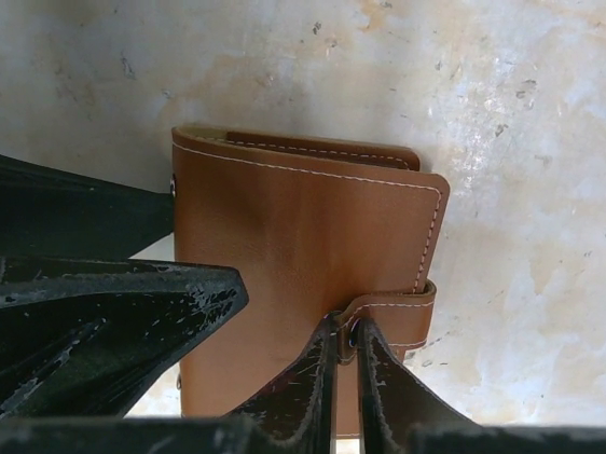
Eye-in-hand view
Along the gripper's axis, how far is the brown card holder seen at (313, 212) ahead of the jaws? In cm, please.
roughly 1.5 cm
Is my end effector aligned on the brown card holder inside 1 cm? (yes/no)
no
